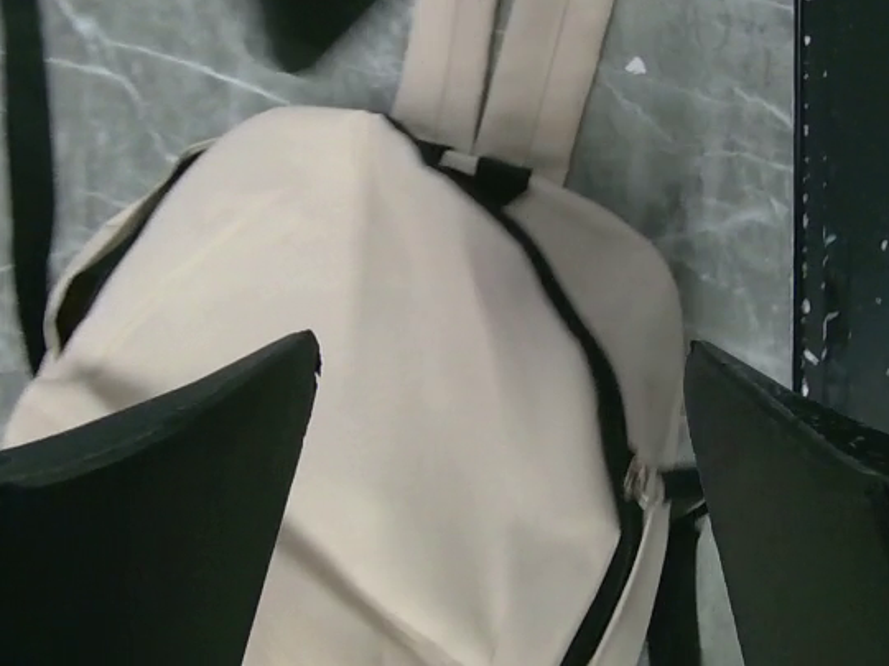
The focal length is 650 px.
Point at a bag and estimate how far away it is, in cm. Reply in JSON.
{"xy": [484, 494], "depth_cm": 24.3}
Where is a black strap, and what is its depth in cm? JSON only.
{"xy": [30, 160], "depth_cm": 43.0}
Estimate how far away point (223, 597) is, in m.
0.105
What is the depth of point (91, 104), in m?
0.416
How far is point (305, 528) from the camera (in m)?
0.244
